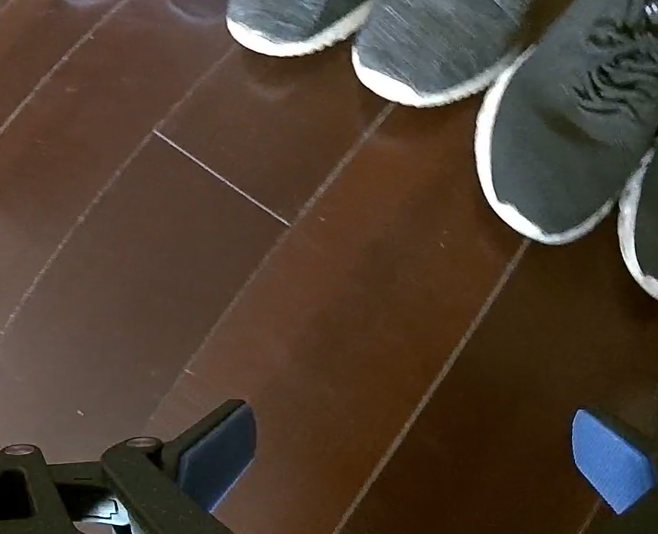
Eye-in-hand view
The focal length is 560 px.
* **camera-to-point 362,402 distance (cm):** 30.3
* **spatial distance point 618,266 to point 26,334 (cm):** 37.4
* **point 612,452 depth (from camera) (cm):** 10.4
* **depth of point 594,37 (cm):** 28.9
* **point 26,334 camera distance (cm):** 33.0
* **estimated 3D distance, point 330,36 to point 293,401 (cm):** 22.3
